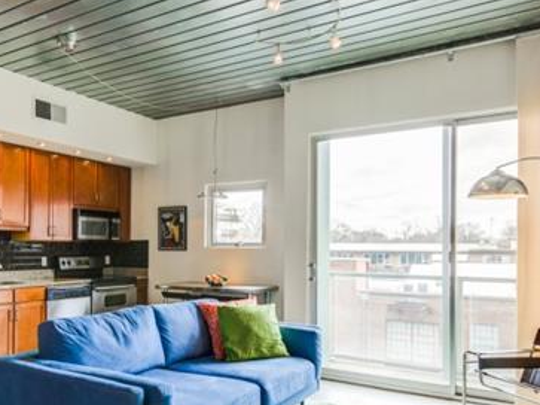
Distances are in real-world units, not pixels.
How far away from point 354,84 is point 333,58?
34cm

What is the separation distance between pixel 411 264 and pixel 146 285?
3210mm

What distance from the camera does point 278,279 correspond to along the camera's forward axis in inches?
210

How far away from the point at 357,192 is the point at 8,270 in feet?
12.2

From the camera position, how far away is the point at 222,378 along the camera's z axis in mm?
2973

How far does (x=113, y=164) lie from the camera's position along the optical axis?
6.14m

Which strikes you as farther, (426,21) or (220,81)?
(220,81)

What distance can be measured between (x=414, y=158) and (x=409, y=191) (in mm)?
288

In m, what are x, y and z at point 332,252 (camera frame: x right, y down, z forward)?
(0.56, 0.50, 5.01)

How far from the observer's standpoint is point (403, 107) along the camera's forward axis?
15.2 ft

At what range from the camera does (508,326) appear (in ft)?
14.0

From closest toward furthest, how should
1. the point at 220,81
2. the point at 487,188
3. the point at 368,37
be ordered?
the point at 487,188, the point at 368,37, the point at 220,81

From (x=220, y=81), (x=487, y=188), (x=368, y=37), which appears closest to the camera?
(x=487, y=188)

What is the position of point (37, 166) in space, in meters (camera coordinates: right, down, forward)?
(-2.49, -0.39, 5.09)

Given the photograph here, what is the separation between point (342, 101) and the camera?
488cm

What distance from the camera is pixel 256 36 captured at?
4.07 metres

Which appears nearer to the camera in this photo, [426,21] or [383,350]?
[426,21]

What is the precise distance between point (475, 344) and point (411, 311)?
0.54m

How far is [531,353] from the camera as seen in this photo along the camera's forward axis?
373 cm

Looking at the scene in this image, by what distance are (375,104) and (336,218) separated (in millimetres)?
1079

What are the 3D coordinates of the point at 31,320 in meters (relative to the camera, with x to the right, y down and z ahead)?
(-2.45, 1.22, 4.78)

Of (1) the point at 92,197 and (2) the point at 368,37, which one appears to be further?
(1) the point at 92,197

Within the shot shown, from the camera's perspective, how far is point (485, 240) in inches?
173
